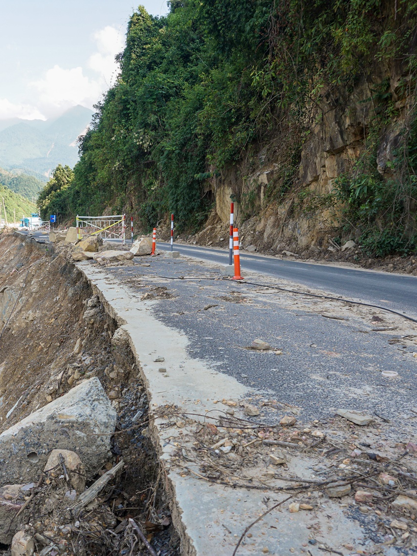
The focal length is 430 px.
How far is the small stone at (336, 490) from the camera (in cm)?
179.8
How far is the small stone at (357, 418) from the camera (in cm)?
242.0
